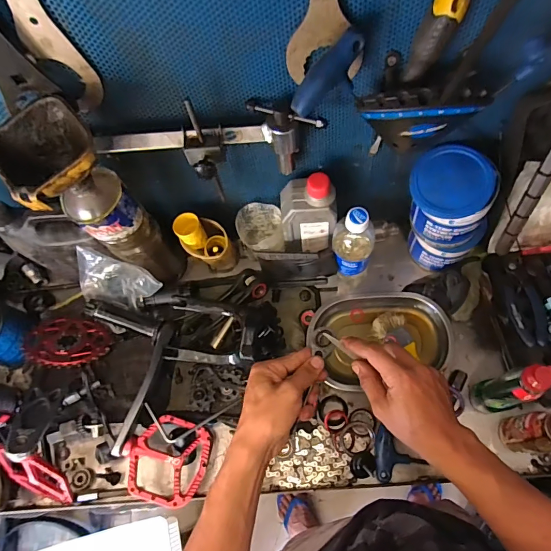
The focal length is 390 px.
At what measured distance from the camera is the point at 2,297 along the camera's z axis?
702mm

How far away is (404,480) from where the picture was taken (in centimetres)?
51.2

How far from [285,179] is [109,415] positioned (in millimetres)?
444

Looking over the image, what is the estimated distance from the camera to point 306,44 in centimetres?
40.5

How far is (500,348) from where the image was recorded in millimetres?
565

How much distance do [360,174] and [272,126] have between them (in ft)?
0.54

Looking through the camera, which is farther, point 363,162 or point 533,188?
point 363,162

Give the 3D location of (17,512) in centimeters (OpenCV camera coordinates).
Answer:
(-37.4, 34.9, 57.7)

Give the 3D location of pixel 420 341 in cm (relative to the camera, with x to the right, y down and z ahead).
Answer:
(23.3, 10.5, 59.4)

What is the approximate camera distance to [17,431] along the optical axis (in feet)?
1.72

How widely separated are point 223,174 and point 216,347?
10.15 inches

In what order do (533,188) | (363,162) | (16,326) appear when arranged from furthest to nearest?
(16,326), (363,162), (533,188)

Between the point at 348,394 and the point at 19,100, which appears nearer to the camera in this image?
the point at 19,100

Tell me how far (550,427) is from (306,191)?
1.378 feet

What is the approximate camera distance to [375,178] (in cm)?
58.7

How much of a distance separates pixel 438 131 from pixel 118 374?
0.58 m

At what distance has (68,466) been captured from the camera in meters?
0.59

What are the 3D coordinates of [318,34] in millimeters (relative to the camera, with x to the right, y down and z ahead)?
(44, -224, 396)

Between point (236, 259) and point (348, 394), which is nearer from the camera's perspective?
point (348, 394)

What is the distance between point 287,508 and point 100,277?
1.03m

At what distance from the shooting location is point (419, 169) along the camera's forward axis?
0.51 metres

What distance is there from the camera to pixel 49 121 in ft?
1.48

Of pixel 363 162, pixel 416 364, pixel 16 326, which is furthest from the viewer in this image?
pixel 16 326
